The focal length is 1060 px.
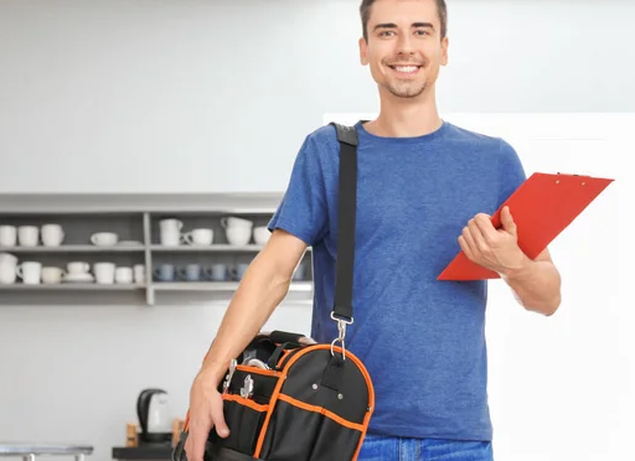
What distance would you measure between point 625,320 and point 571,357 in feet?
1.00

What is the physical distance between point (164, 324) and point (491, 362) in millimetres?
1568

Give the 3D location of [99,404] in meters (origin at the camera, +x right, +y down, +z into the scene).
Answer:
(-1.05, 0.84, 5.10)

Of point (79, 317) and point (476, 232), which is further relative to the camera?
point (79, 317)

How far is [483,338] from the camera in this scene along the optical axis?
1456 millimetres

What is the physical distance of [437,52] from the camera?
150 cm

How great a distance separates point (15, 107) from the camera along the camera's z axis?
5206 millimetres

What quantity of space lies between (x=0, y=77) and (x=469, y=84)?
7.58ft

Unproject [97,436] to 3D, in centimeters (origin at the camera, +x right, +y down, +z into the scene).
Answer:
(-106, 100, 510)

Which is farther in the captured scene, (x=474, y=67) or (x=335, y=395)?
(x=474, y=67)

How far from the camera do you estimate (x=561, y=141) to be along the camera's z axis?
4968 mm

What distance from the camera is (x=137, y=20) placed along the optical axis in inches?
205

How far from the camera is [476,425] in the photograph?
1.39m

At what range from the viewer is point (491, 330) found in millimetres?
4901

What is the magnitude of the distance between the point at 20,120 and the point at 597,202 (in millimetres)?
2818

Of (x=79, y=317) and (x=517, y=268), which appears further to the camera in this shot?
(x=79, y=317)

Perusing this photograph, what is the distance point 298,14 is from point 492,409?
6.92 feet

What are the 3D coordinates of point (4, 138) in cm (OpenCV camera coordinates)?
(-154, -46, 519)

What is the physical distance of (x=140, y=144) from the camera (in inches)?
203

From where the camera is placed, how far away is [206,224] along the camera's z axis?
5.12 m

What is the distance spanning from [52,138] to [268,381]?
4.09 meters
